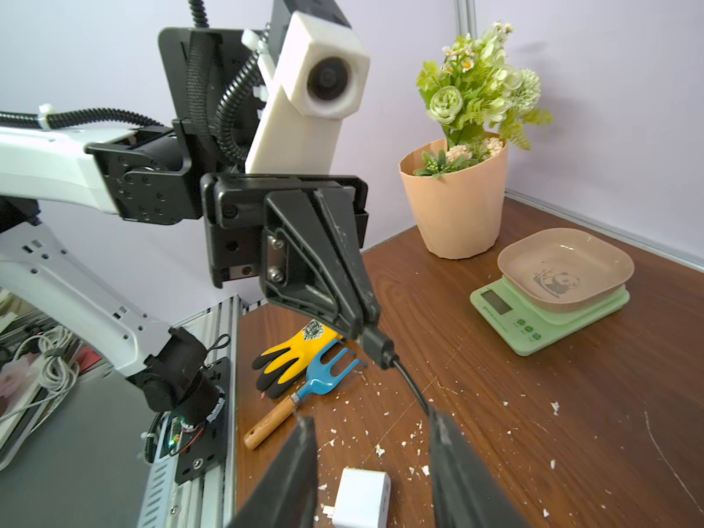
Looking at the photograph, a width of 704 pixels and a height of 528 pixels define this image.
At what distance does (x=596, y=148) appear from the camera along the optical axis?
511mm

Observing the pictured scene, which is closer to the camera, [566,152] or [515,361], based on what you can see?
[515,361]

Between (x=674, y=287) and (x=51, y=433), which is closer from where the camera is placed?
(x=674, y=287)

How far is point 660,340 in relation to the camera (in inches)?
13.89

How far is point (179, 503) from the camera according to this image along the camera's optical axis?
0.406 metres

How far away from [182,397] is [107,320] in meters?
0.146

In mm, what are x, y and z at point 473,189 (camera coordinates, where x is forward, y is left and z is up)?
(498, -209, 118)

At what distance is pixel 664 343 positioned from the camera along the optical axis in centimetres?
34.8

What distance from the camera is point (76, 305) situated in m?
0.367

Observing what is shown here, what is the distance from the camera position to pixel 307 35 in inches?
4.89

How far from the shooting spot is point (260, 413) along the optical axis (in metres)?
0.473

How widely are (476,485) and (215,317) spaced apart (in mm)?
769

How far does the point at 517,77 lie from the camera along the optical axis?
43.7 cm

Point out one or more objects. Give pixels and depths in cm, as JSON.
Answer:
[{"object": "matt beige plastic tray", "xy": [563, 256], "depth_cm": 45.6}]

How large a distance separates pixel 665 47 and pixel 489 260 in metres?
0.359

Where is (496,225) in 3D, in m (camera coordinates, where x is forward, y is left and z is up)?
(0.572, -0.287, 0.071)

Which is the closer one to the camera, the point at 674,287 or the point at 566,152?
the point at 674,287

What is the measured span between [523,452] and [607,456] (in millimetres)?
77
